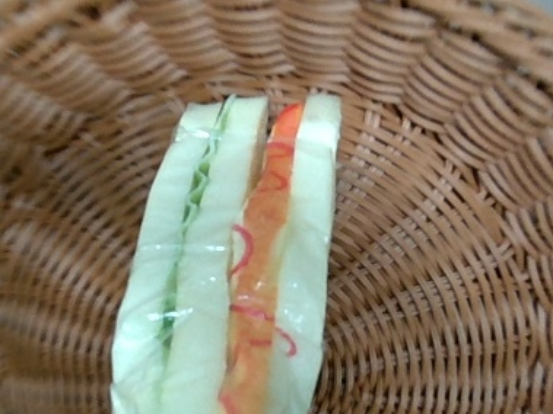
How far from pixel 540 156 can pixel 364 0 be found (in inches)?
2.92

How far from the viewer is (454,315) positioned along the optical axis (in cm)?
21.6

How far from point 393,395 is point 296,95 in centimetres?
12.3

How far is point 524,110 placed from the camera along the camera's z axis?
0.173m

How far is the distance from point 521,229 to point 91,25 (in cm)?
16.2

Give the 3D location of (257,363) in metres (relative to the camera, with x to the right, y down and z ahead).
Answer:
(-0.004, 0.034, 0.121)

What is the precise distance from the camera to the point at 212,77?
0.203 metres

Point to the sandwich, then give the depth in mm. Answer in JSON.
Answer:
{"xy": [235, 308], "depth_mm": 127}

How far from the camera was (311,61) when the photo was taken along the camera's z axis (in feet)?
0.639

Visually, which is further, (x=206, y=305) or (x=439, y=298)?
(x=439, y=298)

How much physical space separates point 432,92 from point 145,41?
0.095 m

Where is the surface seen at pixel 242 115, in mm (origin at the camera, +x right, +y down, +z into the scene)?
(-10, -26, 166)

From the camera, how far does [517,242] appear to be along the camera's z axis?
21.0cm

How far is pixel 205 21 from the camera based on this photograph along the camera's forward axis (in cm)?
18.1

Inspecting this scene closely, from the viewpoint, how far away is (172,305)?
0.127 meters

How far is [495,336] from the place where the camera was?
0.714 ft

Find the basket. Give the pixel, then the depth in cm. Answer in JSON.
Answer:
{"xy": [490, 250], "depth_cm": 21.2}

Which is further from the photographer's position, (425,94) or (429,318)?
(429,318)

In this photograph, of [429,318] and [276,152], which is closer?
[276,152]
